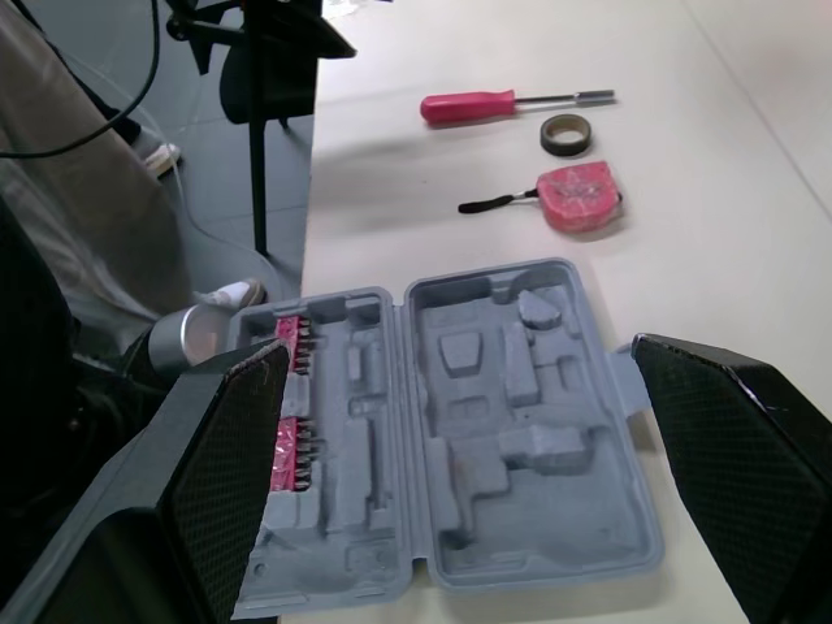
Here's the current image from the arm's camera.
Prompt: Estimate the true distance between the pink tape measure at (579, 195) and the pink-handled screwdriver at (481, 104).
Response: My estimate is 141 mm.

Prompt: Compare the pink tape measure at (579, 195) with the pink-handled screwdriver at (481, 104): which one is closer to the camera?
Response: The pink tape measure is in front.

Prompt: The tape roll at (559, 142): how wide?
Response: My estimate is 43 mm.

